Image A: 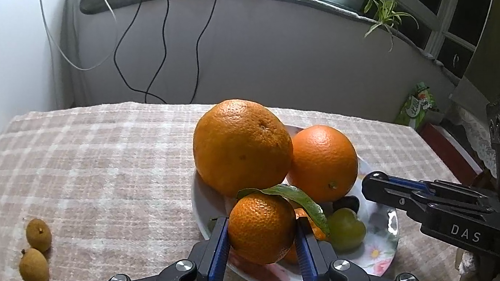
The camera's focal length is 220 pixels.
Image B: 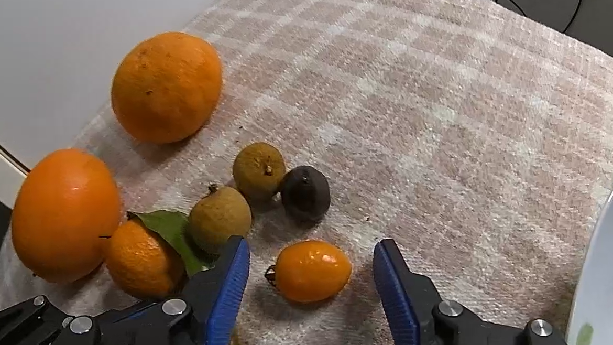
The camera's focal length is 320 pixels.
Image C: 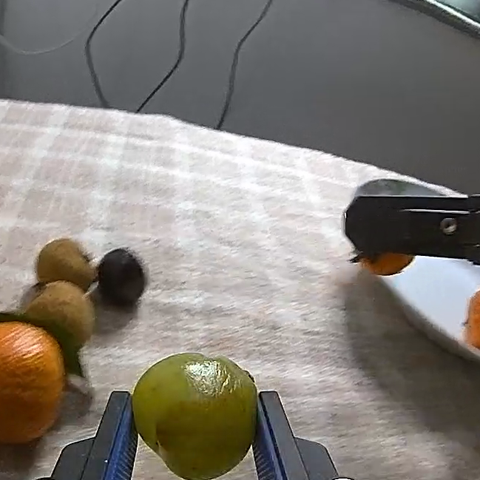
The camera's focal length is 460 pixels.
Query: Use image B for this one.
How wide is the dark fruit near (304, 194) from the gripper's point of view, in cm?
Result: 2.1 cm
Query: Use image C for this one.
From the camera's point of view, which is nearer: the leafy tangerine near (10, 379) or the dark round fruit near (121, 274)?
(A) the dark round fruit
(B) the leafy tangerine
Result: B
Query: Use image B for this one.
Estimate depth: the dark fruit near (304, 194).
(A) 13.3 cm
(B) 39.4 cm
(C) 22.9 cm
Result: A
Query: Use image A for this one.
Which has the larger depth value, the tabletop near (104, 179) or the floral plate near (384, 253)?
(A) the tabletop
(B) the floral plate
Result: A
